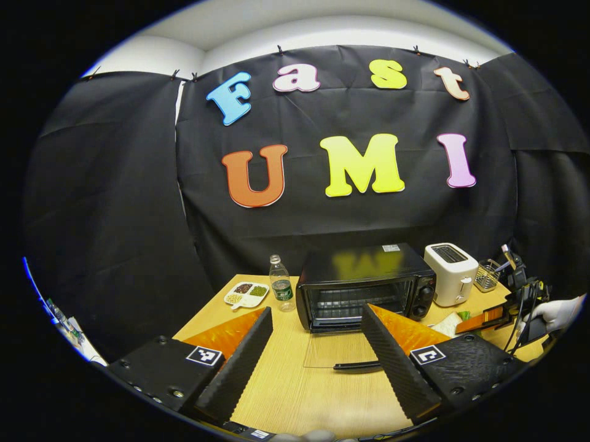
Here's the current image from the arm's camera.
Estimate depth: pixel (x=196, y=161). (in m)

0.808 m

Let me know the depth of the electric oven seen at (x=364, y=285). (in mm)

375 mm

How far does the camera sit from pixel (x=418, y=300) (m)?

0.353 m

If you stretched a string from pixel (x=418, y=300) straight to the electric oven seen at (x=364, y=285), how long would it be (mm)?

149 mm

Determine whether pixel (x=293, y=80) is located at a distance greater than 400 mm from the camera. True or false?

True

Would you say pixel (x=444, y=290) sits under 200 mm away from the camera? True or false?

False

